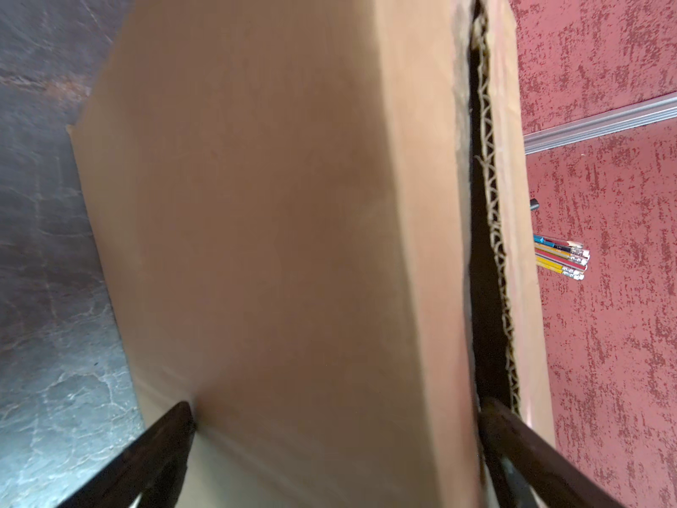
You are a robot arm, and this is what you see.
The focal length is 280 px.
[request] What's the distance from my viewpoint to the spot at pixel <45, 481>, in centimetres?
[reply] Somewhere near 12.0 cm.
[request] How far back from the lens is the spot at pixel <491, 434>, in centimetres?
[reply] Close to 7.9 cm.
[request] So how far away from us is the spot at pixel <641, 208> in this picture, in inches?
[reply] Close to 22.3 in.
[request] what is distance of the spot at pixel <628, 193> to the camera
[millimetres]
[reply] 583 mm.
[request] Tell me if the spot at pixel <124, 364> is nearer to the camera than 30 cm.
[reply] Yes.
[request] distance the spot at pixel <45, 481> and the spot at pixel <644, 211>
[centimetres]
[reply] Estimated: 86.2 cm.
